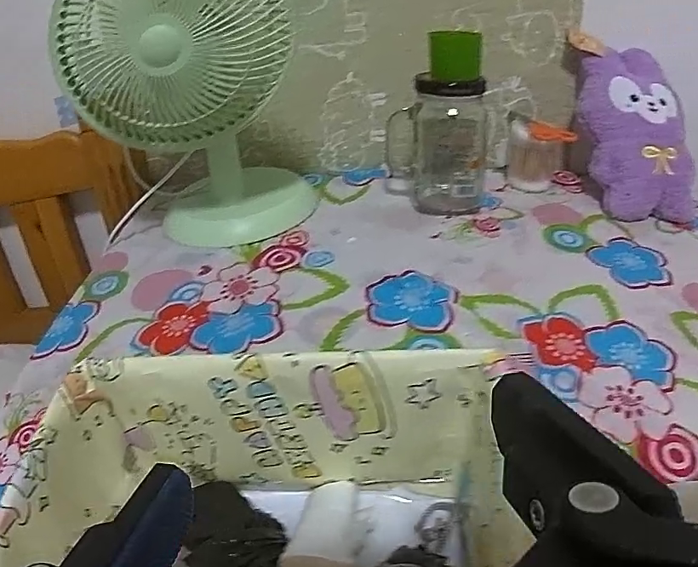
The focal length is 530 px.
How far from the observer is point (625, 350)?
0.343m

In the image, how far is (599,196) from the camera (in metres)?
0.569

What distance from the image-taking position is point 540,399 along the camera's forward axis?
9.1 cm

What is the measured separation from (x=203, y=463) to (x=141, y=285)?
0.879 ft

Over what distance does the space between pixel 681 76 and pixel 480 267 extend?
0.434 m

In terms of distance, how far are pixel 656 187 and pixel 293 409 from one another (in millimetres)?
474

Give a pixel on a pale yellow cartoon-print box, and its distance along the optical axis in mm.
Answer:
(288, 415), 225 mm

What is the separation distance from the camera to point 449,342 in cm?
36.6

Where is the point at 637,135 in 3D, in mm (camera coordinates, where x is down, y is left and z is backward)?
(-167, -310, -493)

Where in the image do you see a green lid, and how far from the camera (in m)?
(455,56), 0.459 m

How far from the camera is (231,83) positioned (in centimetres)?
40.1

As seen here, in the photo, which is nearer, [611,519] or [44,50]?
[611,519]

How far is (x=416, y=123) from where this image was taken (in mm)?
499

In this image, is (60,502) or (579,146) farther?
(579,146)

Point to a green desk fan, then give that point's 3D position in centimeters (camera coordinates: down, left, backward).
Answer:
[178, 74], at (-16.7, 13.6, -37.8)

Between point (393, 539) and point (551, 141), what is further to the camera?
point (551, 141)

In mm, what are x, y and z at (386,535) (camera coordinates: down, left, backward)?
(121, -17, -232)

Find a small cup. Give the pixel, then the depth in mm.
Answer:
[531,155], 557 mm

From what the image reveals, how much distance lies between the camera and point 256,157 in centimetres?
65.8

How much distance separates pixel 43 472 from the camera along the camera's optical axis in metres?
0.177

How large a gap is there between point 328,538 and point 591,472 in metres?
0.154

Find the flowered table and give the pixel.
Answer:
(416, 304)
